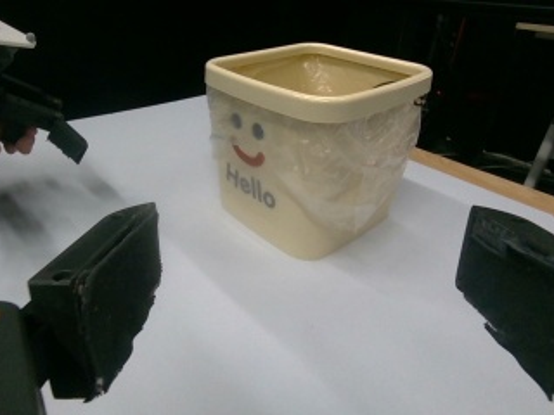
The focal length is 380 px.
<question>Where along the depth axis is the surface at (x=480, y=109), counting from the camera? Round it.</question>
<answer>Around 198 cm.</answer>
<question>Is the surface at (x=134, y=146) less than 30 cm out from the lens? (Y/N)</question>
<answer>N.</answer>
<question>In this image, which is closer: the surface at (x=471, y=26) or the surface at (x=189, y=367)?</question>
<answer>The surface at (x=189, y=367).</answer>
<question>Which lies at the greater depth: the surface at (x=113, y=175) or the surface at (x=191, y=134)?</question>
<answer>The surface at (x=191, y=134).</answer>
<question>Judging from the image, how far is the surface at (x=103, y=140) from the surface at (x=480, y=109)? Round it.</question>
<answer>Around 200 cm.</answer>
